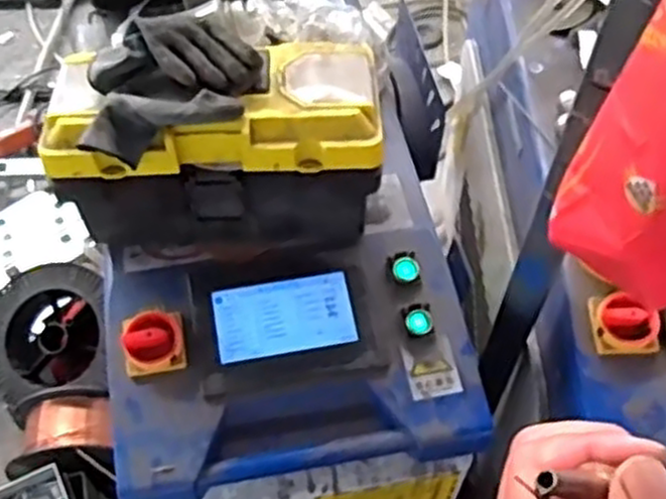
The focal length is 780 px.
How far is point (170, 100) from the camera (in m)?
0.77
